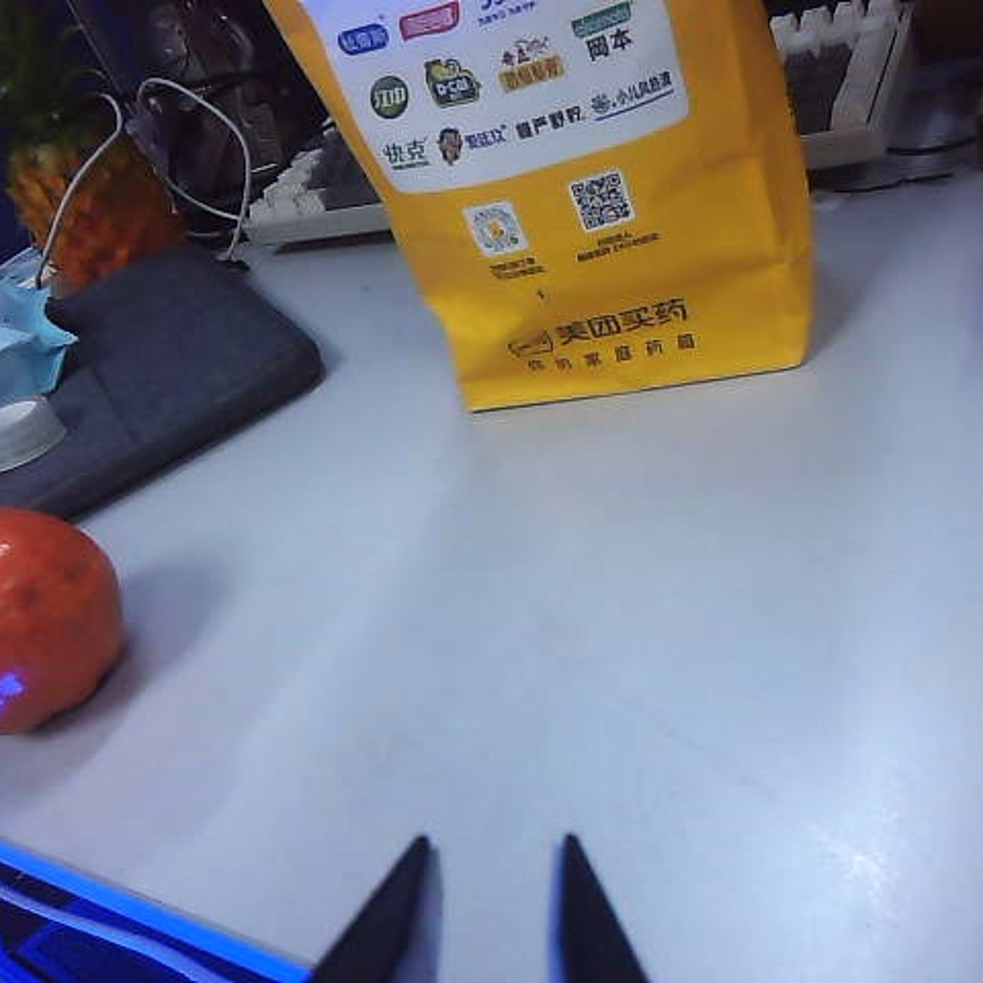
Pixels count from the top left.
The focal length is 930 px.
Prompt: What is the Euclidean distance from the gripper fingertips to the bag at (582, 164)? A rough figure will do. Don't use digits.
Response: Twenty-seven centimetres.

